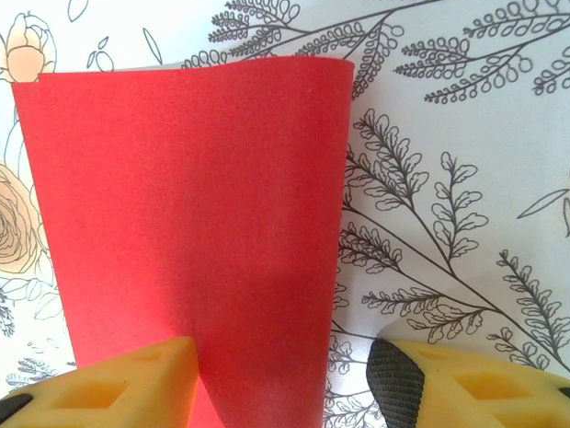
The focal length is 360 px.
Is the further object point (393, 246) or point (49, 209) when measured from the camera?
point (49, 209)

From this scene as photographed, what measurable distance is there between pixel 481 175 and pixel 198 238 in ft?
0.218

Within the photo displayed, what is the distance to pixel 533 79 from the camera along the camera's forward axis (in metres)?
0.063

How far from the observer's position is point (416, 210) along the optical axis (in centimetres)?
7.6

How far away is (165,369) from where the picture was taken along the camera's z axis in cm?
7.2

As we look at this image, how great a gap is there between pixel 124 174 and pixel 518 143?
91 millimetres

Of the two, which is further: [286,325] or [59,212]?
[59,212]

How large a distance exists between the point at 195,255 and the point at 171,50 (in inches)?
1.95

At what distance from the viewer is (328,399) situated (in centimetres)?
9.8

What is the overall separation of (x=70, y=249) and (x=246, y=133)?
7.1cm

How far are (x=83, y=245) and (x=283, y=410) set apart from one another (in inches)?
2.93

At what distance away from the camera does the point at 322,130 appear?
0.239ft

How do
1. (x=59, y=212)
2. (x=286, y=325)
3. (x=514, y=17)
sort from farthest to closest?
(x=59, y=212) > (x=286, y=325) > (x=514, y=17)

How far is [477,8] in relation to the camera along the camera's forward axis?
0.205 ft

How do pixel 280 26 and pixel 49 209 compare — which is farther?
pixel 49 209

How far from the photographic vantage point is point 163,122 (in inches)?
3.42

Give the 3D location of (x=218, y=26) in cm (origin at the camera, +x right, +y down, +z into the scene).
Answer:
(-1.4, -4.0, 7.7)

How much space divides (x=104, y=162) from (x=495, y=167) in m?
0.093

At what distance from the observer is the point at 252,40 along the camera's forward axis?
76 millimetres

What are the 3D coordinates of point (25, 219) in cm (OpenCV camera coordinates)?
(-8.1, 0.2, 11.2)

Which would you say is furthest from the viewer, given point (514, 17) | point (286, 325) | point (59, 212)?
point (59, 212)

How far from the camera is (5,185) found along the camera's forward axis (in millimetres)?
110

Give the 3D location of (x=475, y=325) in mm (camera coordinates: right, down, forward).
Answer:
(43, 25, 80)
